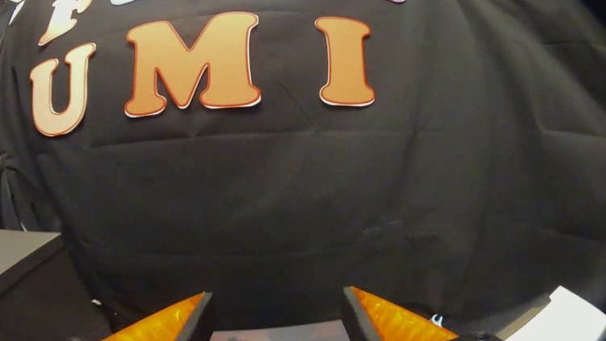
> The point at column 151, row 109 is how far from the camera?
about 64 cm
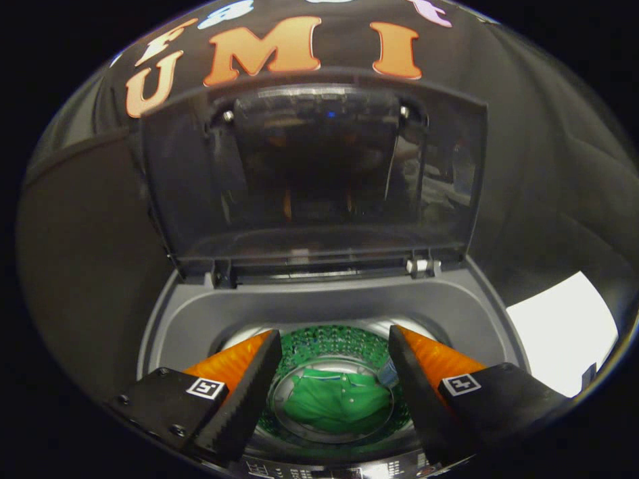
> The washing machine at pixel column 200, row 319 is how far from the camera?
about 23 cm
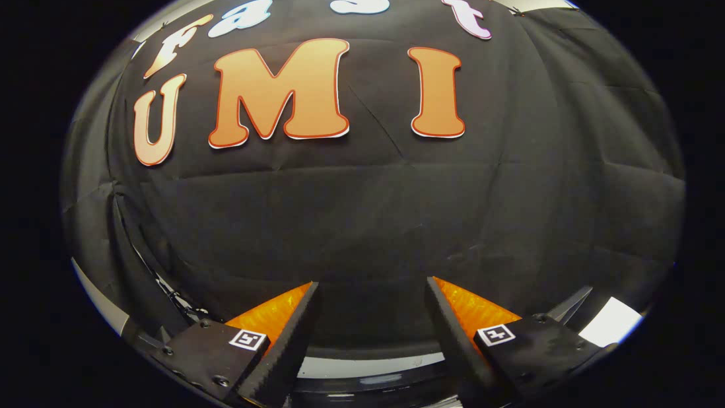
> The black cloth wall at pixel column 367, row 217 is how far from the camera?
about 59 cm
